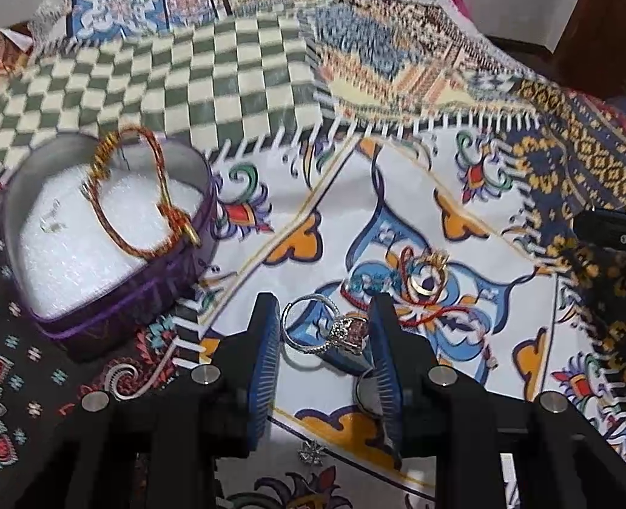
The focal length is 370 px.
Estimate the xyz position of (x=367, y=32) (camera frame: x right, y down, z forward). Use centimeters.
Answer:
(4.1, -17.0, 24.8)

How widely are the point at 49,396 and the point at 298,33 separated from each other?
0.242 meters

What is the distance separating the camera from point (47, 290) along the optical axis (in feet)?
0.367

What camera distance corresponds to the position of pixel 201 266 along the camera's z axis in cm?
15.4

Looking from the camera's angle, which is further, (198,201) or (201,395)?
(198,201)

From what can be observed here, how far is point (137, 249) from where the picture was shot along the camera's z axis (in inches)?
4.81

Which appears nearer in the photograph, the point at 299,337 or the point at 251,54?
the point at 299,337

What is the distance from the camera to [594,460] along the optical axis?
49 mm

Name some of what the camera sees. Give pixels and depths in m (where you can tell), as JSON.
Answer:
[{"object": "red cord", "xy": [417, 323]}, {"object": "red-and-gold braided bracelet", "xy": [142, 191]}, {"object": "purple heart-shaped box", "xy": [105, 239], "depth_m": 0.131}, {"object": "small flower-shaped stud", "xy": [310, 453], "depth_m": 0.119}]

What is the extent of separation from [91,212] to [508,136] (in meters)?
0.243

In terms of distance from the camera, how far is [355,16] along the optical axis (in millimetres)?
273

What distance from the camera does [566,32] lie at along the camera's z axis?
4.805 ft

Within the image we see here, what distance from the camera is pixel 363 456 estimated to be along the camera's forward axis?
121 millimetres

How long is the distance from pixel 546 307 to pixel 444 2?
0.643 m

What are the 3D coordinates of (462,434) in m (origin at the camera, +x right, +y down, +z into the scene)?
(0.028, 0.036, 0.063)

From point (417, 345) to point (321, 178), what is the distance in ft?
0.355

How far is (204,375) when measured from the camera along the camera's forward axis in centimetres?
8.1

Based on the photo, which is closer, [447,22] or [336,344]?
[336,344]
